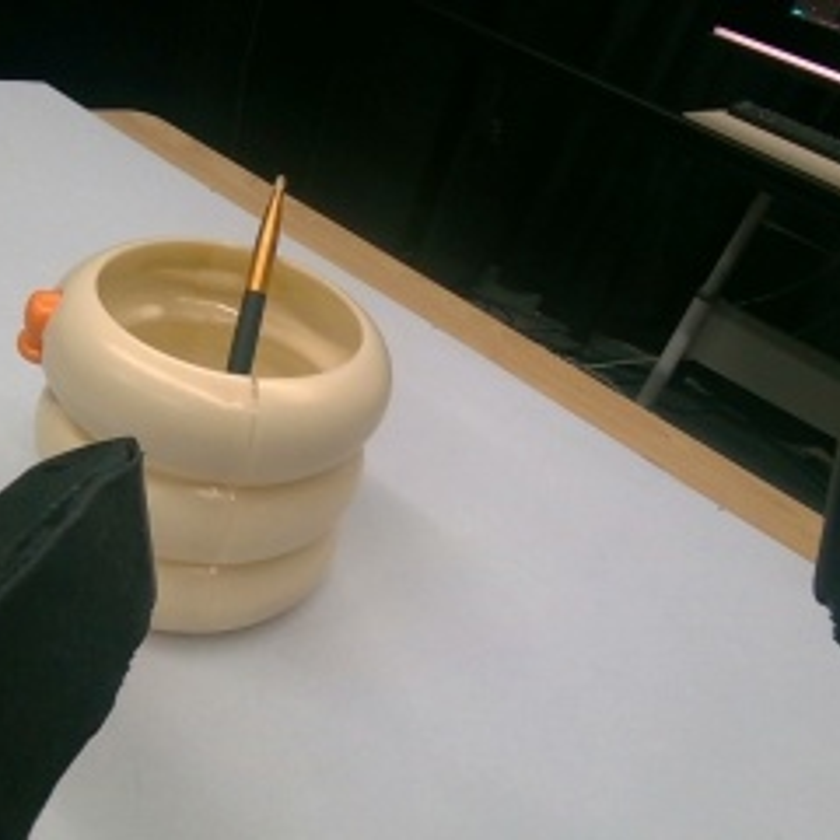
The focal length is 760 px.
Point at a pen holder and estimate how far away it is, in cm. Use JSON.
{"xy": [253, 439], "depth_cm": 19.9}
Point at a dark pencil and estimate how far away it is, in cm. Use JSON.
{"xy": [253, 306], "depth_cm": 22.9}
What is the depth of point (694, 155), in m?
1.051
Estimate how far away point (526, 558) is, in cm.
33.3
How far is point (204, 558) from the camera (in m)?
0.222
